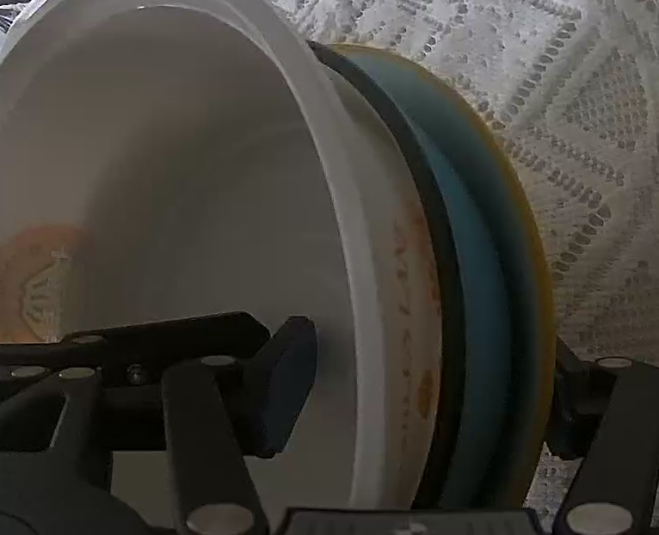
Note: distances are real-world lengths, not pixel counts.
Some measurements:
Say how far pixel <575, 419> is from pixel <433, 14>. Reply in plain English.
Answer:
approx 18.5 cm
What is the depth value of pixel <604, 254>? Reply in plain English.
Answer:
Looks like 17.0 cm.
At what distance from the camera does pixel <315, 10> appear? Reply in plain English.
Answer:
Roughly 27.7 cm.
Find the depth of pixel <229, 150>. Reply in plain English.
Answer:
Around 15.2 cm.
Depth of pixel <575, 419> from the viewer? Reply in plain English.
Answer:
Close to 9.0 cm.
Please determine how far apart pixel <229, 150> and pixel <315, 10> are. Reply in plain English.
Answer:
Best guess: 15.4 cm.
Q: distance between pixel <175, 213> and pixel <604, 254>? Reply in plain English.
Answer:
Looks like 11.7 cm.
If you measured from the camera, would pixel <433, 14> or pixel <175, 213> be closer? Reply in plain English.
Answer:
That's pixel <175, 213>.
